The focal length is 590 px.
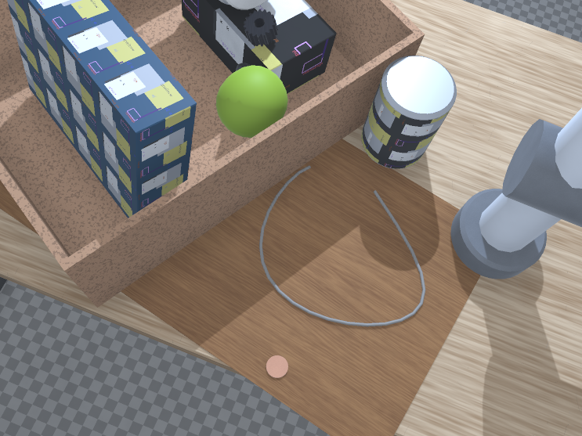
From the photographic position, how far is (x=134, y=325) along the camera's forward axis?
0.573m

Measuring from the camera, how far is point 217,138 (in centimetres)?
65.5

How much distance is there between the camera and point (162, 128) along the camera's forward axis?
0.473 meters

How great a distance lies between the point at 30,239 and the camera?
59.6 centimetres

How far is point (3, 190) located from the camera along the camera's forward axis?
2.009 ft

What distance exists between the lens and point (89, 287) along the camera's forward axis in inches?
20.66

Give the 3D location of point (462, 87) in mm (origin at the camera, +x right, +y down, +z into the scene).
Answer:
(205, -157, 713)

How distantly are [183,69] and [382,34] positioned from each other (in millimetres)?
229

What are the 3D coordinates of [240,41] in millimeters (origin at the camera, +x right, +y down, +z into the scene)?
(-53, -186, 624)

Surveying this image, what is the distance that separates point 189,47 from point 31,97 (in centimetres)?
18.5

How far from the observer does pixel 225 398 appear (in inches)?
46.97

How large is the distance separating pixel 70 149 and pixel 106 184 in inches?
2.81

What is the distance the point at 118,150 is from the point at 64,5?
0.128 metres

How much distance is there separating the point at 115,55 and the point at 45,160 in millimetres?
199

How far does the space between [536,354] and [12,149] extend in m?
0.583

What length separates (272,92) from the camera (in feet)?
1.789

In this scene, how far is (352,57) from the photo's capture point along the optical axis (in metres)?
0.698

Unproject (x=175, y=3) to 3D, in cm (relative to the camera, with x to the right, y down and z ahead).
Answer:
(-14.0, -26.0, 72.1)
